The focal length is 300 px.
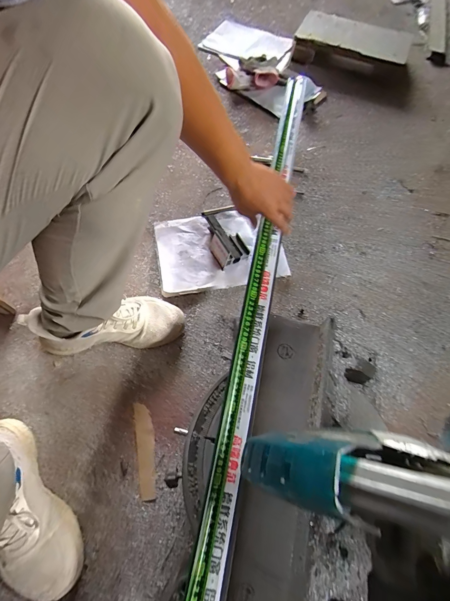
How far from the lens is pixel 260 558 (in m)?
0.414

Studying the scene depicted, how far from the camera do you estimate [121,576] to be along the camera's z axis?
0.460 meters

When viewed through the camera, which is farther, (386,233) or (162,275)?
(386,233)

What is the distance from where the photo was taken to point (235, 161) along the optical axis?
0.477 metres

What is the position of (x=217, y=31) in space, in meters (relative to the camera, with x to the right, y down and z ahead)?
(-0.031, -1.072, 1.185)

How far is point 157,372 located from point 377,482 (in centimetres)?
48.7

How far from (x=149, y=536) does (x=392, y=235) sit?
2.648 ft

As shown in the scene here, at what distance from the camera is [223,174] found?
0.485 metres

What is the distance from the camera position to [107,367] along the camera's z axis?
0.595 meters

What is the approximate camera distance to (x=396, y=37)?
1060 mm

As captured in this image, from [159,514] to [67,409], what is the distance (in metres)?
0.249

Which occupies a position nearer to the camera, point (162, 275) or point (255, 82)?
point (162, 275)

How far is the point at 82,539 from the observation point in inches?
18.49

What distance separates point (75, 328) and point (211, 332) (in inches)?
10.19

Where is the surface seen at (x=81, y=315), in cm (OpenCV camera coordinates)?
(-22.9, 2.5, 47.4)

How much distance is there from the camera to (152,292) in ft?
2.176

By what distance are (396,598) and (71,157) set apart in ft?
1.356

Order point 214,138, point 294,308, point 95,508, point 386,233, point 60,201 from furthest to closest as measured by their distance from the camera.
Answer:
point 386,233 > point 294,308 > point 95,508 > point 214,138 > point 60,201

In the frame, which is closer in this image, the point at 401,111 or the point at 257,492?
the point at 257,492

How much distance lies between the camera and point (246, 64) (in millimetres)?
999

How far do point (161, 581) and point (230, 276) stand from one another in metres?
0.544

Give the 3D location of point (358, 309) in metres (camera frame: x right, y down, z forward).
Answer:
(0.298, 0.021, 0.661)

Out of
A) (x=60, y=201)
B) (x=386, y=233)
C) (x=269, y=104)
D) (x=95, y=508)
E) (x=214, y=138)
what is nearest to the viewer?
(x=60, y=201)
